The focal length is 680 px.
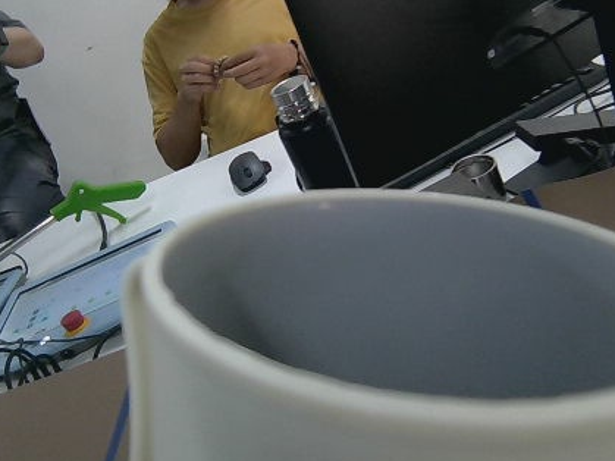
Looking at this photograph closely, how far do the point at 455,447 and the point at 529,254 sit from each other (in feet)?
0.18

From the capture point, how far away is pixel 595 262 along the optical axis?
12.7cm

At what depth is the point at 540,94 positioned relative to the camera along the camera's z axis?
0.73 m

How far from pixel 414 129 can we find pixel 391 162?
0.133 feet

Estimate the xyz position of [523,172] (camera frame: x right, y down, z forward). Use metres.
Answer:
(0.239, -0.064, 0.744)

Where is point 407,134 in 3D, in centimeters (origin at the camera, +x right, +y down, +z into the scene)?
(10.2, -9.8, 68.5)

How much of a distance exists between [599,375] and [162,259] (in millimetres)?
83

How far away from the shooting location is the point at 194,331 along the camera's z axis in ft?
0.29

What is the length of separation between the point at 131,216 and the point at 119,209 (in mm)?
69

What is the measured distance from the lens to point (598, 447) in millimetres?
86

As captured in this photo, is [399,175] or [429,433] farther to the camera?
[399,175]

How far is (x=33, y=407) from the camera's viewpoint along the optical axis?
0.68 m

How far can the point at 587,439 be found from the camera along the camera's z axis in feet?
0.28

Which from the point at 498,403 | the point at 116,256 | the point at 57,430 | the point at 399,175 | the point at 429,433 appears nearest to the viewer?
the point at 429,433

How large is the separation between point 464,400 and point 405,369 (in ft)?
0.04

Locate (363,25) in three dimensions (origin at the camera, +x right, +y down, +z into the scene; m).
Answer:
(0.052, -0.192, 0.625)

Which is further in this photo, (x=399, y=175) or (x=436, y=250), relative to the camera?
(x=399, y=175)

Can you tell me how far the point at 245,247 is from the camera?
13.0 centimetres

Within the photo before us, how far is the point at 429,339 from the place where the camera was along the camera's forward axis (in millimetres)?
133

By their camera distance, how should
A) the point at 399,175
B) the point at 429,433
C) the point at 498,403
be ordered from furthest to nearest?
the point at 399,175
the point at 498,403
the point at 429,433

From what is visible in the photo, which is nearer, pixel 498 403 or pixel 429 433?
pixel 429 433

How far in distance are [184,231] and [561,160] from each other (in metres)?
0.68

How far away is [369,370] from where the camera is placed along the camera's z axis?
0.446 feet
